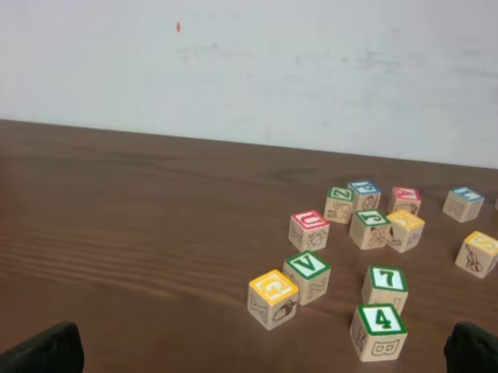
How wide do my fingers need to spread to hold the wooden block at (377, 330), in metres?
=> I'd say 0.042 metres.
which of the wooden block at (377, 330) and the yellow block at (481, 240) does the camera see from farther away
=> The yellow block, it's more distant.
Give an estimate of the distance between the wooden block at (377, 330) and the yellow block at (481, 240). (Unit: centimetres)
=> Around 18.0 centimetres.
